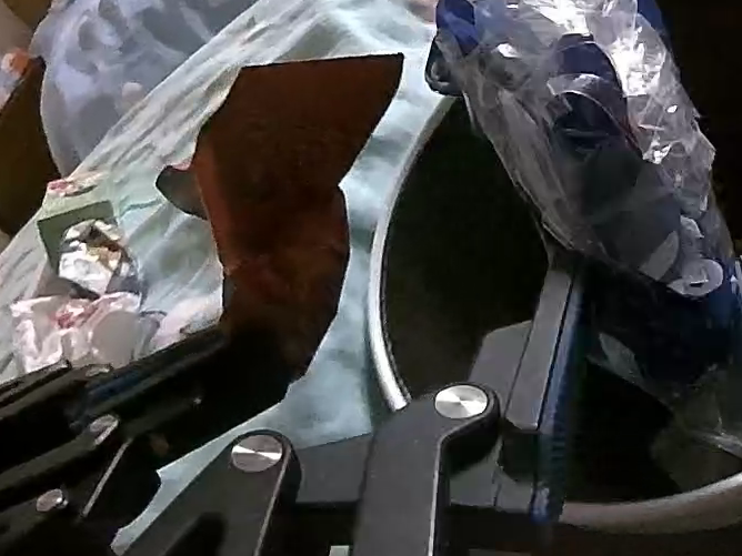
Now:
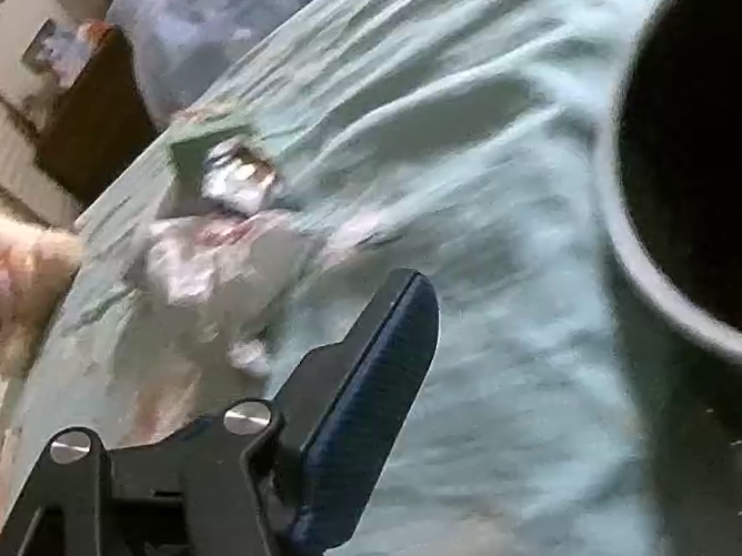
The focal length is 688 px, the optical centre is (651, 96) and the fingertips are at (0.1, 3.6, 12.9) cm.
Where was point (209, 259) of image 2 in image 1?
[60, 339]
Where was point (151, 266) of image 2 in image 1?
[13, 344]
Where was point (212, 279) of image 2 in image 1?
[63, 358]
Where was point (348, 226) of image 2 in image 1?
[176, 311]
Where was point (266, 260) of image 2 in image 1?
[108, 341]
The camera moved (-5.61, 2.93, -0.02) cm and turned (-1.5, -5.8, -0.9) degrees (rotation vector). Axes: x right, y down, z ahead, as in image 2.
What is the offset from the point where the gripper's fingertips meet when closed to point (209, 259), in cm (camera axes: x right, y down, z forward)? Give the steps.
In image 1: (60, 339)
Lens distortion: too large to triangulate
Depth by eye: about 21.5 cm
Right of the camera: about -16.7 cm
Down from the camera: about 6.1 cm
Offset = (right, down, depth) - fingertips = (-16.7, 6.1, 21.5) - (0.1, 3.6, 12.9) = (-16.8, 2.5, 8.6) cm
Between the fingers? no
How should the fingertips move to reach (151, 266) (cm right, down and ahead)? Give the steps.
In image 1: (13, 344)
Lens distortion: too large to triangulate
Depth by eye: about 20.4 cm
Right of the camera: about -19.0 cm
Down from the camera: about 6.5 cm
Offset = (right, down, depth) - fingertips = (-19.0, 6.5, 20.4) - (0.1, 3.6, 12.9) = (-19.1, 2.9, 7.5) cm
Between the fingers? no
